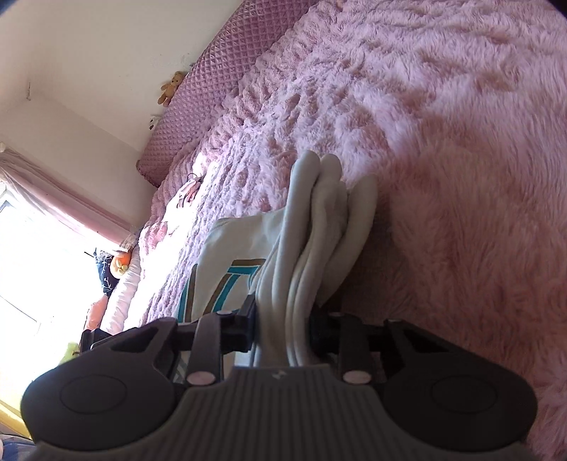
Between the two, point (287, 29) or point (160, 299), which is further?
point (287, 29)

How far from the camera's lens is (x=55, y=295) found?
5.708 ft

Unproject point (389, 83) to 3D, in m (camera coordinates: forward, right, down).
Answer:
(0.289, 0.145, -0.207)

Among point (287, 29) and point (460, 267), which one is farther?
point (287, 29)

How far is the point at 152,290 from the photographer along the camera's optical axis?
1.038 meters

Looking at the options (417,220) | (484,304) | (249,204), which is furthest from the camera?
(249,204)

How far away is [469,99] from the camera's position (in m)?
0.160

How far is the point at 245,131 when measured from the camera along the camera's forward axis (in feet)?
3.719

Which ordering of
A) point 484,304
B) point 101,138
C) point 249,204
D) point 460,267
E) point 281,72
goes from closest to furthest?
point 484,304 < point 460,267 < point 249,204 < point 281,72 < point 101,138

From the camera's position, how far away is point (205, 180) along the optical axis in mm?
1331

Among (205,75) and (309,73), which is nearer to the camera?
(309,73)

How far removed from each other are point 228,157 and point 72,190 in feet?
4.838

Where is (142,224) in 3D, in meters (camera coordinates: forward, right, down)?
(1.945, -1.107, -0.123)

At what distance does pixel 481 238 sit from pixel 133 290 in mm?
1819

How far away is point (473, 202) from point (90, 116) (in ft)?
9.924

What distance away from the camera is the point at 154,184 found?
2283 mm

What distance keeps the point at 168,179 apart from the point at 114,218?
0.531 metres

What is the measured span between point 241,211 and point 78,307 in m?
2.298

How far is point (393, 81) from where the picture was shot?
0.283 metres

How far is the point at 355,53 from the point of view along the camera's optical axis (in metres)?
0.472

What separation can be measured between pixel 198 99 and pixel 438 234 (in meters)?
2.000

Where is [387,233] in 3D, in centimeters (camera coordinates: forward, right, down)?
(18.8, 8.0, -0.4)

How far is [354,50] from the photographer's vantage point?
477 millimetres
